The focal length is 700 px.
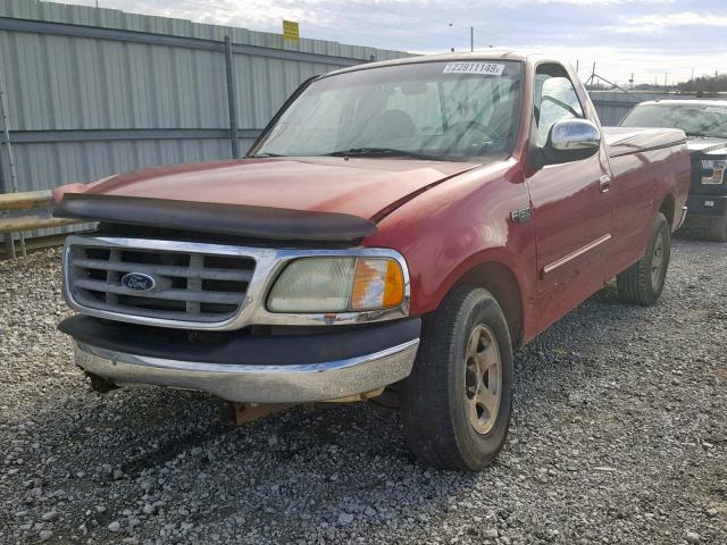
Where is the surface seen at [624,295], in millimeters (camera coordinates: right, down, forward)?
(2222, 198, 5934)

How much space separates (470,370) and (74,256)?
1761 millimetres

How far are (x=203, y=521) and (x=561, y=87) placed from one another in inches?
132

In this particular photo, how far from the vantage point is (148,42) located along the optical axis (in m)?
8.94

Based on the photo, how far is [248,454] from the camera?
10.7 ft

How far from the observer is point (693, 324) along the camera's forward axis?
18.0 feet

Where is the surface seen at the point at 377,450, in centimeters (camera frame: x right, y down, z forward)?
(7, 84, 328)

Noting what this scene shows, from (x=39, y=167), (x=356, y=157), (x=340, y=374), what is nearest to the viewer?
(x=340, y=374)

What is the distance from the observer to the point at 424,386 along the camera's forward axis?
2.78 meters

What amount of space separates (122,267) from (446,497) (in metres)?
1.60

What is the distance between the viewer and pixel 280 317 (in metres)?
2.48

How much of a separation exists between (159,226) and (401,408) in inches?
47.3

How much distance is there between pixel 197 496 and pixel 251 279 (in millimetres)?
1042

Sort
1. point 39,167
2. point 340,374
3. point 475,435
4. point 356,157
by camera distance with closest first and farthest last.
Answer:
1. point 340,374
2. point 475,435
3. point 356,157
4. point 39,167

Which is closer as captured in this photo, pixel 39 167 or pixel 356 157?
pixel 356 157

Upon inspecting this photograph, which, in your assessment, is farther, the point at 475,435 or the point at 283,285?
the point at 475,435

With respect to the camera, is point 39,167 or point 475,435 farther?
point 39,167

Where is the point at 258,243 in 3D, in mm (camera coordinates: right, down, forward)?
(-378, -104, 2502)

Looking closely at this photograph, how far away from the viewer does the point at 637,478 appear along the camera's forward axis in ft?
9.96

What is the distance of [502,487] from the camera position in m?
2.96

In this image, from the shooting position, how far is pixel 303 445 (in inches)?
131

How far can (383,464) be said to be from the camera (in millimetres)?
3141

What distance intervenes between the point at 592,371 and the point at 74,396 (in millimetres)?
3129
